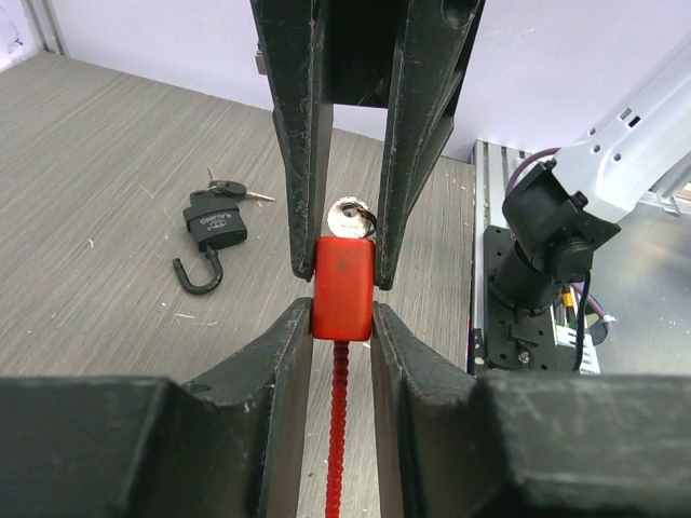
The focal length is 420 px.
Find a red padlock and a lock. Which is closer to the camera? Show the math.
Red padlock: pixel (343, 272), depth: about 12.6 cm
Lock: pixel (214, 221), depth: about 43.9 cm
Comparison: 12.6 < 43.9
Closer: red padlock
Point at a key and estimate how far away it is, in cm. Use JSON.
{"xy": [221, 188], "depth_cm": 48.7}
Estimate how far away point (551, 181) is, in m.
0.363
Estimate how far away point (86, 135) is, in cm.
54.3
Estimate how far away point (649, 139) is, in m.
0.301
